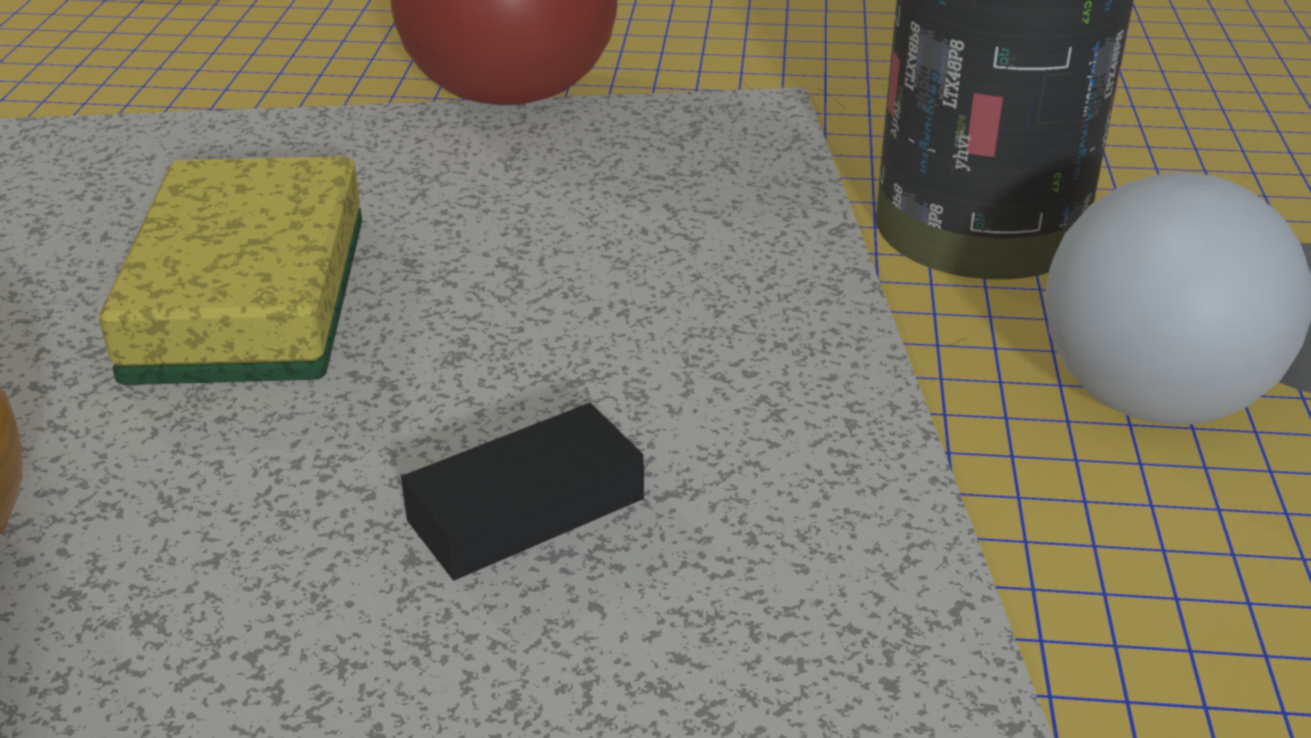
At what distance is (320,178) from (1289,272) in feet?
0.924

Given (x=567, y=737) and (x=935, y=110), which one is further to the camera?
(x=935, y=110)

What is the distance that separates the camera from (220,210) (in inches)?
17.48

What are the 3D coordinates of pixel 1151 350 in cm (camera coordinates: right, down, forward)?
(12.3, -0.5, 36.4)

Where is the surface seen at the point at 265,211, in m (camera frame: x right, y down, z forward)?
(-0.118, -0.048, 0.443)

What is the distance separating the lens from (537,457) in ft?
1.193

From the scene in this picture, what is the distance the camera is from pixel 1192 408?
373 millimetres

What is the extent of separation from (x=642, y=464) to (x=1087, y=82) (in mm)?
178

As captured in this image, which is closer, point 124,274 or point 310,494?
point 310,494

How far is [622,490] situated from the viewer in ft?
1.203

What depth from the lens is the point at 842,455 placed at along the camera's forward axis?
38.7 centimetres

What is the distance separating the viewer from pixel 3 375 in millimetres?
417

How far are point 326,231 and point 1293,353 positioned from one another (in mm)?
269

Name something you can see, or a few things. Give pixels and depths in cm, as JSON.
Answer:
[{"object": "block", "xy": [522, 489], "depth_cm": 35.4}]

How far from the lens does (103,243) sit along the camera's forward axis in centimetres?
47.6

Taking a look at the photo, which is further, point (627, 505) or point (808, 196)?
point (808, 196)

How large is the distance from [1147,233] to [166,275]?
0.265 meters

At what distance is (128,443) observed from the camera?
0.392 metres
